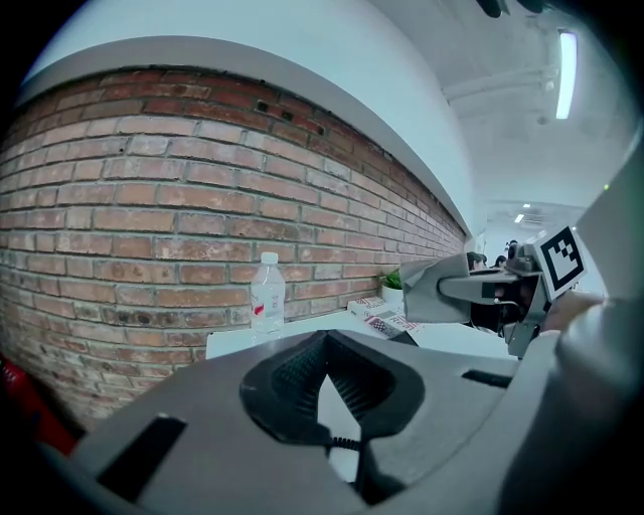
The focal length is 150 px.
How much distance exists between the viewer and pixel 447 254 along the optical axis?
54.60 inches

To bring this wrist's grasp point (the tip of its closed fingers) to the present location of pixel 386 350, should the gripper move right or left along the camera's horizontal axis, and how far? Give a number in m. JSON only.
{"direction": "right", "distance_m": 0.026}

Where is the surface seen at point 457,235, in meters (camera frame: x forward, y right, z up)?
(1.646, 1.798, 0.279)

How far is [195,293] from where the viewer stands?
29.9 centimetres

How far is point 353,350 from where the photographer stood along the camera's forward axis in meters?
0.075

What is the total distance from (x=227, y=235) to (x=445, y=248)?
176.3cm

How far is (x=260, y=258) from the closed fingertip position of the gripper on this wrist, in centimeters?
32.5

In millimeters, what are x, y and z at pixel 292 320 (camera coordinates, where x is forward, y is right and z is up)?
(458, -99, -204)

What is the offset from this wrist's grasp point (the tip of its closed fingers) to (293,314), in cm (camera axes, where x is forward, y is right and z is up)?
(34.7, -10.3, -12.9)

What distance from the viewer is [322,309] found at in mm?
519

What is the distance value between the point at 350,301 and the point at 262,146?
23.81 inches

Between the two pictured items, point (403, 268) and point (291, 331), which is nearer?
point (403, 268)

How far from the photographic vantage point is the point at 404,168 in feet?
2.315

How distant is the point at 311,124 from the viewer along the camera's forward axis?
39.6cm

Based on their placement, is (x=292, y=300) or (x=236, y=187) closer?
(x=236, y=187)

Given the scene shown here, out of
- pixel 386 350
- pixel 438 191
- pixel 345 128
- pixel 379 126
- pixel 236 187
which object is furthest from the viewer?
pixel 438 191

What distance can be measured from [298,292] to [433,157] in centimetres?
87.7

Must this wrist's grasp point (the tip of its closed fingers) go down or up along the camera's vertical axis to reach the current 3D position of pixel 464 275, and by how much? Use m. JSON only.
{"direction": "up", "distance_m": 0.028}

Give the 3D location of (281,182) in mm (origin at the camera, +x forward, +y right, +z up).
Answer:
(382, -115, 202)

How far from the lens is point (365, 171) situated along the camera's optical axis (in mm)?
550

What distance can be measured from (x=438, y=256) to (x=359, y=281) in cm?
106.6

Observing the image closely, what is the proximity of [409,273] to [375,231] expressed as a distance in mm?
450

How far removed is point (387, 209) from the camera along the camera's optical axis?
2.152 feet

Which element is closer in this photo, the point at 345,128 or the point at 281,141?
the point at 281,141

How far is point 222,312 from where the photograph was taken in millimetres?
340

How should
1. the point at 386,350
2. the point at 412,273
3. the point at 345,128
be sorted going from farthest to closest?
the point at 345,128 → the point at 412,273 → the point at 386,350

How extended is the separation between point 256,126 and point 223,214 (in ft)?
0.844
